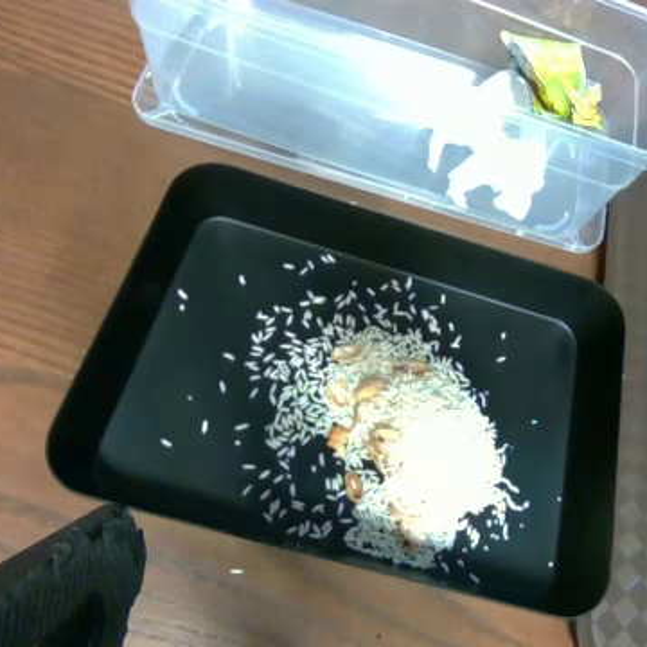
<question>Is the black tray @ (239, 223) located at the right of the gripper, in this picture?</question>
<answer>Nope</answer>
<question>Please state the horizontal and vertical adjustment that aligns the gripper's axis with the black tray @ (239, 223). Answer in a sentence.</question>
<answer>The in-plane displacement from the gripper axis to the black tray @ (239, 223) amounts to 94 millimeters left and 29 millimeters down.</answer>
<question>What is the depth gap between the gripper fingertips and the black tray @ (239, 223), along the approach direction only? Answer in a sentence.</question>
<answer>The gripper's remaining advance to be level with the black tray @ (239, 223) is 277 millimeters.</answer>
